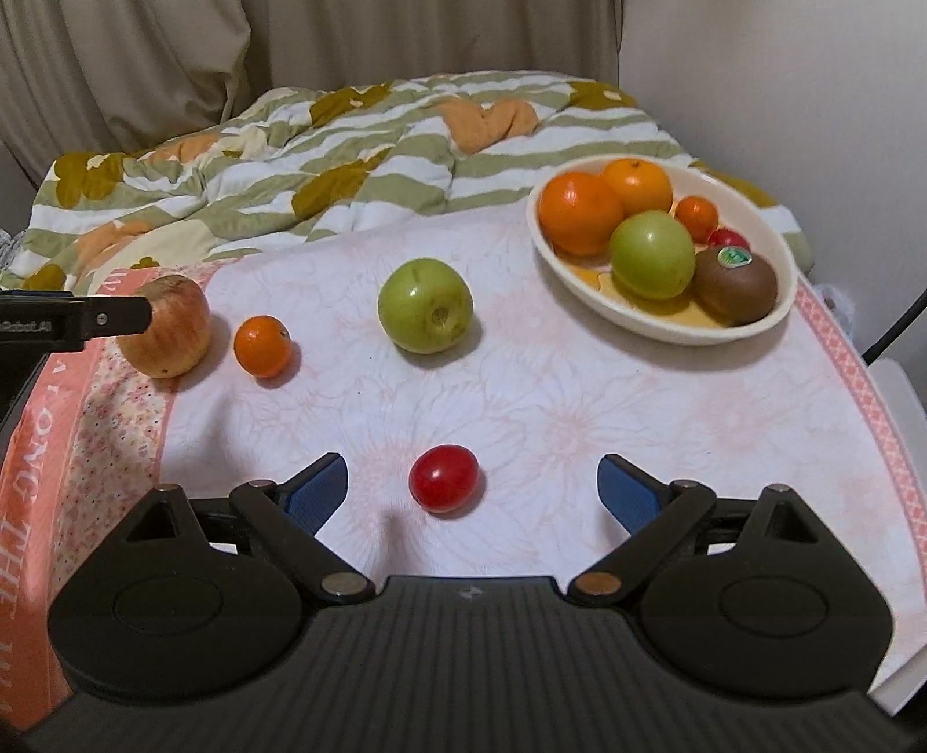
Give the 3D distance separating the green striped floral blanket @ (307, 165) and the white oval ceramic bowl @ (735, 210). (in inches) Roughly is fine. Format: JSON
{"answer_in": 31}
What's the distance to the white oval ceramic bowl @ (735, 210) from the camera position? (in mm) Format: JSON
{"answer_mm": 293}
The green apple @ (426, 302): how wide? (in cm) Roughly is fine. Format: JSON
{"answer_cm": 5}
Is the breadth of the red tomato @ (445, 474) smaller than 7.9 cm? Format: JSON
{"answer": true}
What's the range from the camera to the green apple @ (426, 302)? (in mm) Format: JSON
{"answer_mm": 222}
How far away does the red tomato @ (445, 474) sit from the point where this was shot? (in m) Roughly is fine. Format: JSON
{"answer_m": 0.18}
